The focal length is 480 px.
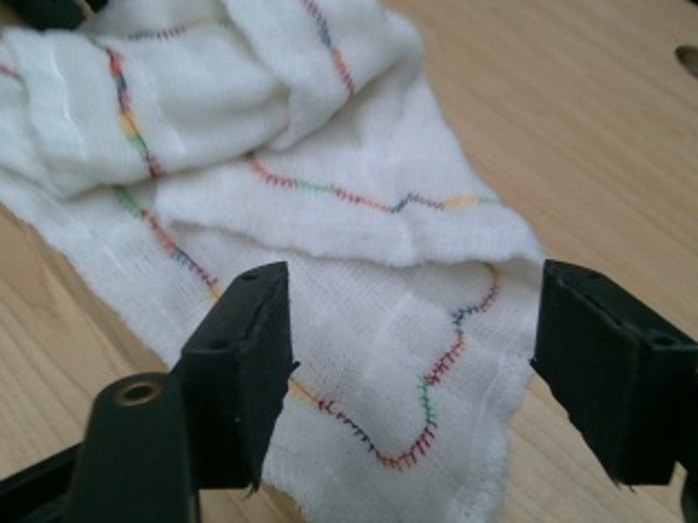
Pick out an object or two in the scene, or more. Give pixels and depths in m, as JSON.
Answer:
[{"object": "cloth", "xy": [271, 140], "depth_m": 0.186}]

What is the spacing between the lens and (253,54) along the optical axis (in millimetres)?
180

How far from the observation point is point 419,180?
19.0 centimetres

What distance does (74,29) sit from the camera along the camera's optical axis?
8.18 inches

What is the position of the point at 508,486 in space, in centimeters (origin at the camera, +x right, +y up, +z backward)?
(4.9, -6.9, -14.4)

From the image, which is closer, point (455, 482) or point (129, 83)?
point (455, 482)

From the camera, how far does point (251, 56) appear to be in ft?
0.59

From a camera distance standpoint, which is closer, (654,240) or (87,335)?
(87,335)

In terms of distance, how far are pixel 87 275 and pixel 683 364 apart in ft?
0.52

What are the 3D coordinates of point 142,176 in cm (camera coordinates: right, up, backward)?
(-7.0, 2.9, -16.8)

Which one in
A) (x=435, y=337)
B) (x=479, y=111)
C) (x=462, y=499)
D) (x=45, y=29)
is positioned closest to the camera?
(x=462, y=499)

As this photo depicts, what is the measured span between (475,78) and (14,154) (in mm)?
212

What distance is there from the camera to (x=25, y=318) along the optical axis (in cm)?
14.7

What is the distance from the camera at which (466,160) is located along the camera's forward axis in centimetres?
20.2

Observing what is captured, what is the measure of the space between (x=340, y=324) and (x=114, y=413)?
102 mm

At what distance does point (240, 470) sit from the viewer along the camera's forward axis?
0.07 metres

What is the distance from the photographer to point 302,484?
0.427ft
